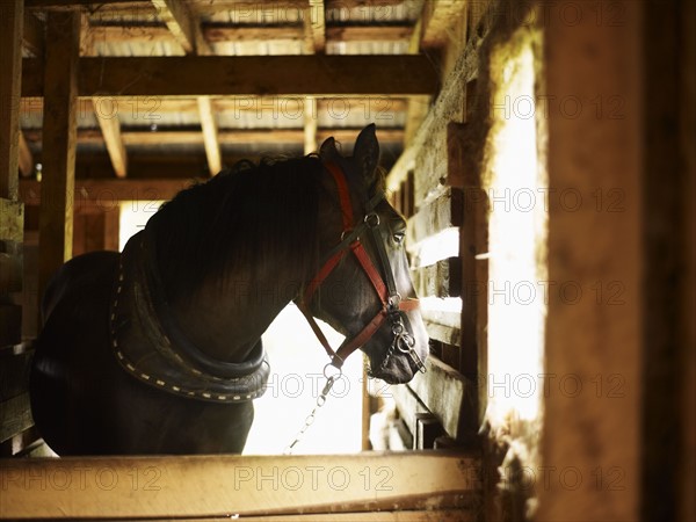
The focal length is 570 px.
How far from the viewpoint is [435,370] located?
214 centimetres

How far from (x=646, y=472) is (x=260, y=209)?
1.31 m

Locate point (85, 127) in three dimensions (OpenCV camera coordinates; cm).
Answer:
(-288, -147, 629)

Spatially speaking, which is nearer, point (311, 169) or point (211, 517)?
point (211, 517)

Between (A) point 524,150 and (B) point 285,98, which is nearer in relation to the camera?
(A) point 524,150

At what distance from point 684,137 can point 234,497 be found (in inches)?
48.0

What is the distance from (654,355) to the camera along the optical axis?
0.93 metres

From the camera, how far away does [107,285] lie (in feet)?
7.46

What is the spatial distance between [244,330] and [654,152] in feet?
4.51

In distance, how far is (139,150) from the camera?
21.9 ft

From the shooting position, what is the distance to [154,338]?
178 cm

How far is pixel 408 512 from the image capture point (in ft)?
4.66

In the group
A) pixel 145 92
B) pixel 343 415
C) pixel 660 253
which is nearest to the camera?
pixel 660 253

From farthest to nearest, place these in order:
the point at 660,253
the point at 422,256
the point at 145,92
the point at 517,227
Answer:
the point at 145,92
the point at 422,256
the point at 517,227
the point at 660,253

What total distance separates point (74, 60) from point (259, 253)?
8.18 feet

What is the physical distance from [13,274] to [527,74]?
6.88 feet

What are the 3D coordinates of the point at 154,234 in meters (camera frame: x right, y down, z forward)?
(-0.64, -0.09, 1.92)

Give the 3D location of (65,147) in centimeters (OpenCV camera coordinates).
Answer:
(-169, -68, 343)

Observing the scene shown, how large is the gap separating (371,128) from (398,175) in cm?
280

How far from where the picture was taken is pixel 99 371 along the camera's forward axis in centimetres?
188

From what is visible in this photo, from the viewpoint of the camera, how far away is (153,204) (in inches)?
274

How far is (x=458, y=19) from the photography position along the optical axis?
10.7 feet

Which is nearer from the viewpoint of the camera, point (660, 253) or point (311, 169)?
point (660, 253)
